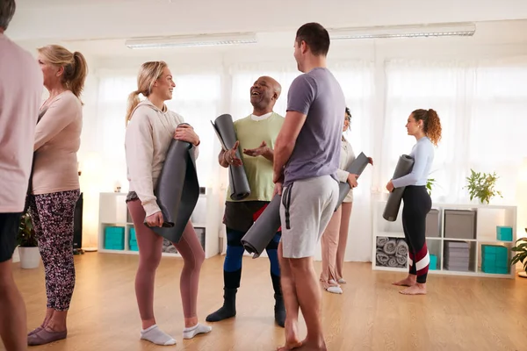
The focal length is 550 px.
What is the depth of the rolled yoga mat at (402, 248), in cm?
577.7
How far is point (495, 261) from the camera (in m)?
5.562
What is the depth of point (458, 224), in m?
5.629
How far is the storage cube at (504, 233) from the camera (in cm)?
557.8
